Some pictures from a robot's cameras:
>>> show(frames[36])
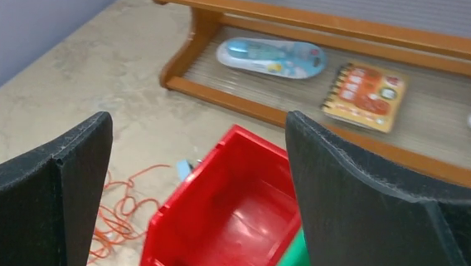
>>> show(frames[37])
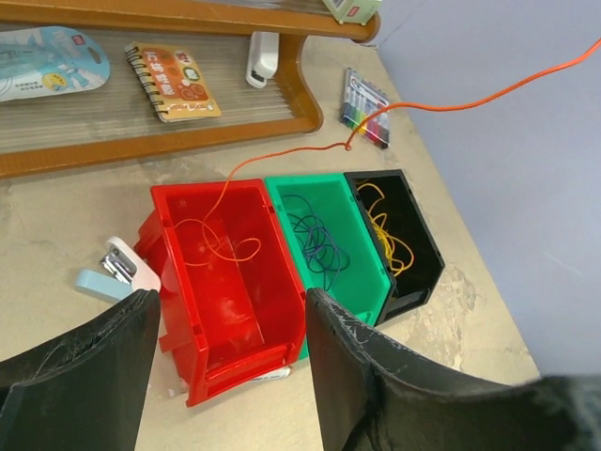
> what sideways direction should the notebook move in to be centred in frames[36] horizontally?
left
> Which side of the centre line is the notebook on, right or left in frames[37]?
left
